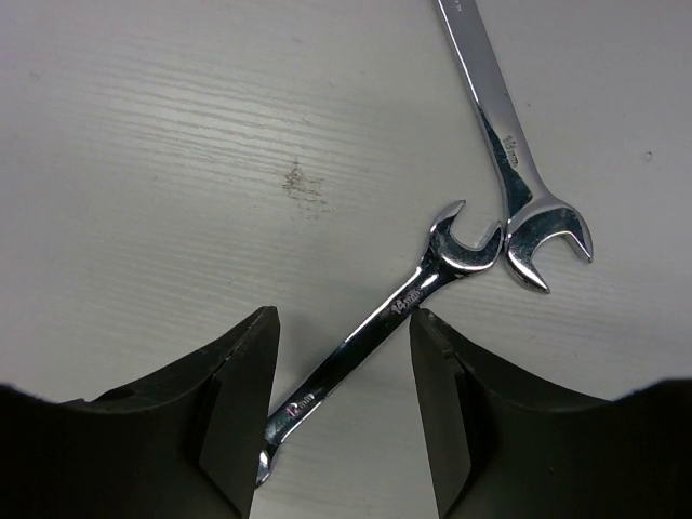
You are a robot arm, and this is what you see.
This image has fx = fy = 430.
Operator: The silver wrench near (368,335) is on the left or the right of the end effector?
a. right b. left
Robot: a.
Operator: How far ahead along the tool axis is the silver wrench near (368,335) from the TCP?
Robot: 0.2 in
